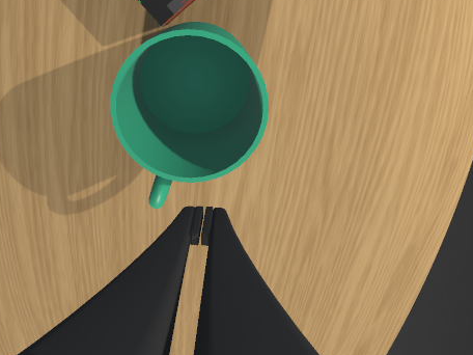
Looking through the gripper camera, what's the vertical distance between the gripper's aim line and pixel (357,42)?
[A] 4.4 centimetres down [B] 4.4 centimetres up
-> [B]
What's the lateral misalignment of the mug relative to the jaws?
[A] 2.5 centimetres to the right [B] 2.5 centimetres to the left
-> [B]
How far ahead of your fingertips is the mug, counting only the way the gripper faces?
[A] 31.6 centimetres [B] 6.9 centimetres [C] 14.8 centimetres [D] 3.3 centimetres
-> [C]
How far to the left or right of where the gripper is pointing is pixel (357,42)?
[A] 9.7 centimetres to the right [B] 9.7 centimetres to the left
-> [A]
